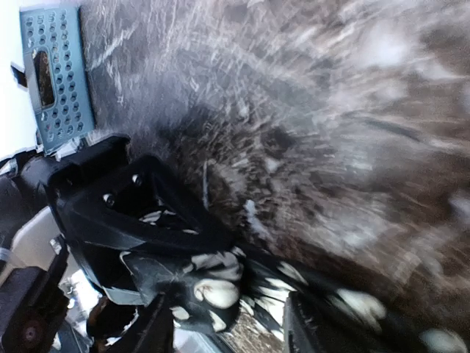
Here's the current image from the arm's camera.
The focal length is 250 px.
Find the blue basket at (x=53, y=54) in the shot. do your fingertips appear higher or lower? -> lower
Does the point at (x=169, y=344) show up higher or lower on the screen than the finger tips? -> lower
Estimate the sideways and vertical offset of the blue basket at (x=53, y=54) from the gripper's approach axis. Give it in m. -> 0.232 to the left, 0.125 up
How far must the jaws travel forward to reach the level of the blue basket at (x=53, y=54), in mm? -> 230
